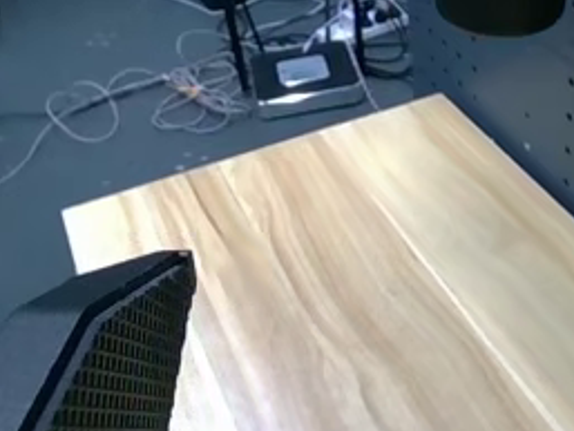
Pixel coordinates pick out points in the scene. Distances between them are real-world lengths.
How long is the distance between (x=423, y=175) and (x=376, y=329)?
0.15 m

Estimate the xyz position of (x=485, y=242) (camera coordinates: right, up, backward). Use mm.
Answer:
(127, -17, -548)

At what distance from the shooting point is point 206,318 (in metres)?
0.54

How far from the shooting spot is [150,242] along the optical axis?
2.024 ft

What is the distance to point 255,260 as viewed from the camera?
1.889 ft

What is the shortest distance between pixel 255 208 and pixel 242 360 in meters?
0.15

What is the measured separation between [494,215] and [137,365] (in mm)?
502

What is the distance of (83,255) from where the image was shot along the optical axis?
61.3 cm

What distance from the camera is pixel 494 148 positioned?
62.9 cm

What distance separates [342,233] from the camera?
581mm

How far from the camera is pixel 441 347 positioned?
1.584ft

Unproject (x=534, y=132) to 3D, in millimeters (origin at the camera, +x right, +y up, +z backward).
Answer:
(166, 55, -570)

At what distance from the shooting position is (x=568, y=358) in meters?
0.46

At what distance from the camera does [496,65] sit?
0.60 m

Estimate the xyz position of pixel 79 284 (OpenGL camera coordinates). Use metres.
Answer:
(-0.020, -0.007, -0.091)

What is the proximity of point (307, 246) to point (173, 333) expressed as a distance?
1.561ft

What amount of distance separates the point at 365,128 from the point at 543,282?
0.742 feet
